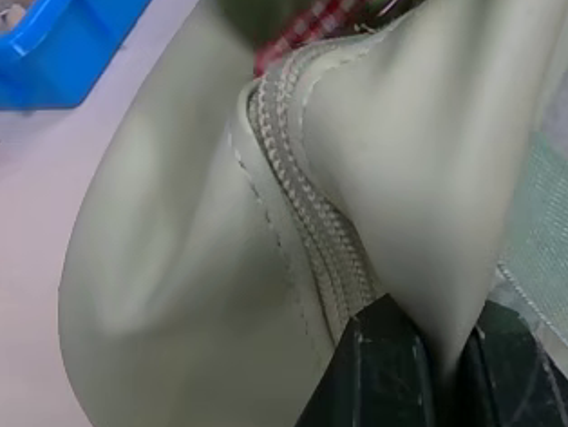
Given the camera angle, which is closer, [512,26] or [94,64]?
[512,26]

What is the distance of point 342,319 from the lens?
0.103m

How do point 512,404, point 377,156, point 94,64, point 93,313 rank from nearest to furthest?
point 512,404 < point 377,156 < point 93,313 < point 94,64

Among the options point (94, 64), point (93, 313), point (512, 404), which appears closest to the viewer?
point (512, 404)

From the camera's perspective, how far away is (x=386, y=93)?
3.63 inches

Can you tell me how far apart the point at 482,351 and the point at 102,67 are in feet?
1.366

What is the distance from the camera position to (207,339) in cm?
10.8

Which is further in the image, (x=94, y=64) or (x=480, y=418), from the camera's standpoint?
(x=94, y=64)

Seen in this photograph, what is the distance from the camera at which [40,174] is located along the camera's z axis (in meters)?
0.422

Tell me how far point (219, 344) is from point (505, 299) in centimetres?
4.4

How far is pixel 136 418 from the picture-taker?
116 millimetres

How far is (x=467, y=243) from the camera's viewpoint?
7.7 centimetres

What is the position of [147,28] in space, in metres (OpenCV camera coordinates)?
(-0.084, -0.115, 0.470)

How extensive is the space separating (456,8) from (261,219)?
0.039m

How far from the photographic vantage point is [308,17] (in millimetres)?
112

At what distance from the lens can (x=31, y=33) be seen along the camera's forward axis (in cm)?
40.4

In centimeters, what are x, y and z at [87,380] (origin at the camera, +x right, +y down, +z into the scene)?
(-3.0, 2.6, 11.3)

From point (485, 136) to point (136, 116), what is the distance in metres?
0.061

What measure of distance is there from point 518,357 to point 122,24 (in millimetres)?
430

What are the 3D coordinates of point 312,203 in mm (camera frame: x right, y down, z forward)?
(4, -1, 97)

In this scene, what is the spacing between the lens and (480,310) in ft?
0.258

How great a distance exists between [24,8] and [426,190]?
0.499m

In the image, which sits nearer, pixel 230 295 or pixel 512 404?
pixel 512 404
